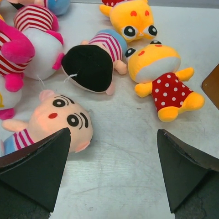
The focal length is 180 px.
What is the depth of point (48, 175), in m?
0.105
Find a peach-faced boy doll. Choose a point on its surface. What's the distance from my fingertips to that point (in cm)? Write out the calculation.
Where the fingertips would meet: at (114, 132), depth: about 14.9 cm
Peach-faced boy doll: at (60, 121), depth: about 29.5 cm
Ahead = object depth - fingertip depth = 29.5 - 14.9 = 14.6 cm
Right of the fingertips: about -9.4 cm
Down from the fingertips: about -0.1 cm
Straight-line distance = sqrt(ahead^2 + right^2 + down^2) = sqrt(14.6^2 + (-9.4)^2 + (-0.1)^2) = 17.4 cm
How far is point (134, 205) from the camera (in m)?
0.342
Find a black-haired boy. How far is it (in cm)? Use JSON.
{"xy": [89, 66], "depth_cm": 35.1}
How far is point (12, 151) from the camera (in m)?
0.301
